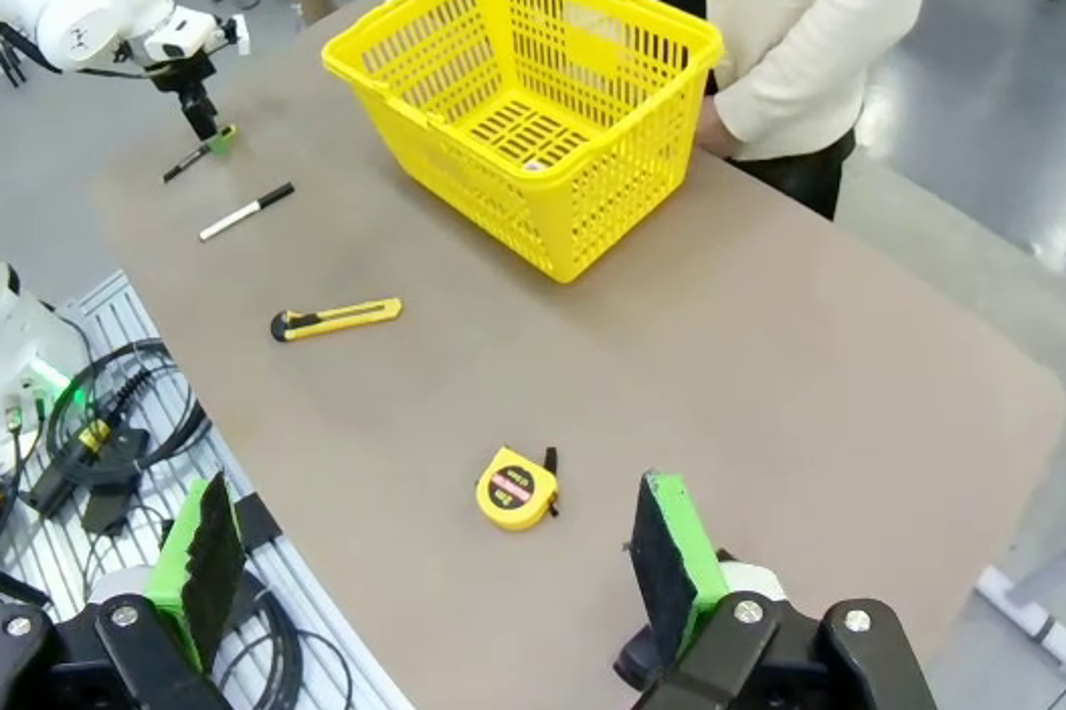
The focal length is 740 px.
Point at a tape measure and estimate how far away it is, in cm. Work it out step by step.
Location: (512, 490)
Opposite edges: (480, 475), (552, 512)
Apparent size = √((552 - 480)² + (512 - 475)²) = 81 px
Physical size ≈ 6.7 cm
Depth = focal length · physical size / apparent size = 740 · 6.7 / 81 = 61.2 cm
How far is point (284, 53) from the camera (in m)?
1.159
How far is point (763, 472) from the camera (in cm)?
54.4
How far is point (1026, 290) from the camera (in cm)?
143.5
